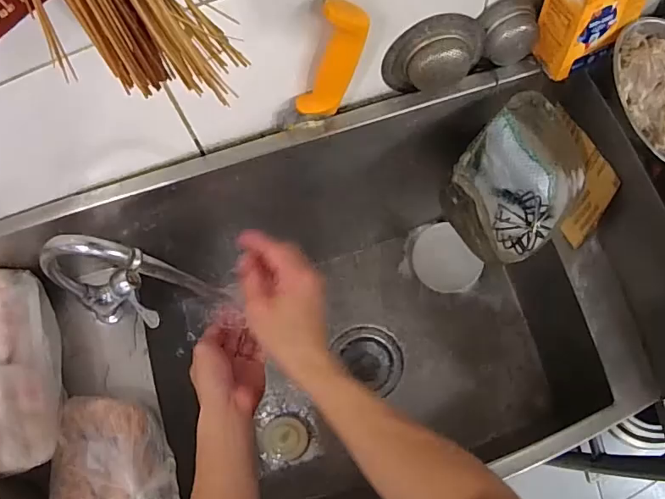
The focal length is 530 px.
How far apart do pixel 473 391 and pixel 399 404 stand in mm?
110

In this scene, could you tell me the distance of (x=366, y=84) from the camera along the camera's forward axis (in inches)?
19.29

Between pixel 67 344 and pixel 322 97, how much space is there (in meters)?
0.434

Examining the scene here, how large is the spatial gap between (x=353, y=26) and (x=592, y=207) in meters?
0.371

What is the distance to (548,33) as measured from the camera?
1.531 feet

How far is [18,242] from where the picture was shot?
0.523 metres

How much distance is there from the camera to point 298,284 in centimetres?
45.2

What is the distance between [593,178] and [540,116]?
0.102 m

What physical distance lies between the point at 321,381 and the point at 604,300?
1.183 feet

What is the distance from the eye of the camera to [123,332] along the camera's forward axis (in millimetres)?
585

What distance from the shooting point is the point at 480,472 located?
38.5 cm

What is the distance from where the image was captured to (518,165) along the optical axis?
48.5 cm

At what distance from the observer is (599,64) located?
0.507m

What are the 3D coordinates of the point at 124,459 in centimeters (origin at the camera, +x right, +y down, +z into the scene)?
(-21.0, 23.2, 49.6)

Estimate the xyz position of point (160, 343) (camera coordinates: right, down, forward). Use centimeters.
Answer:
(-25.5, 14.7, 75.6)

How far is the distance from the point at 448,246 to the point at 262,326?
0.431 meters

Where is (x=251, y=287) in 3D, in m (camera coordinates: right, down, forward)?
(-0.072, 0.034, 0.468)

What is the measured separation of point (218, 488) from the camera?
430mm
